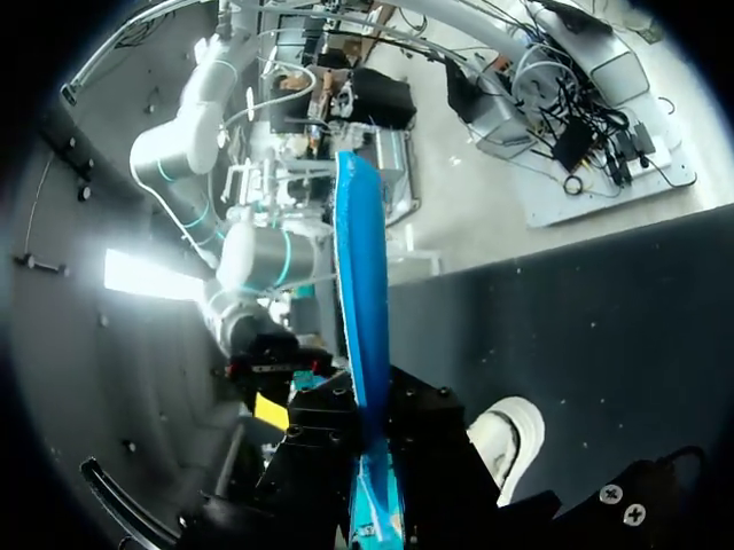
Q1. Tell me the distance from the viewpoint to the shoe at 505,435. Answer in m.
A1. 0.17m.

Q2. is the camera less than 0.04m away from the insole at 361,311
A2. No.

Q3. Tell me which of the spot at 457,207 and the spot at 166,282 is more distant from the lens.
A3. The spot at 166,282.

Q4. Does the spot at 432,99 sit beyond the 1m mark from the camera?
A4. Yes.

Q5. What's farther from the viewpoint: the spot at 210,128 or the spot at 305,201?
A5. The spot at 305,201.

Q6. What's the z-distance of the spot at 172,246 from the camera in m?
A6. 2.87m.

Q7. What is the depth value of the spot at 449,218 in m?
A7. 1.44m.

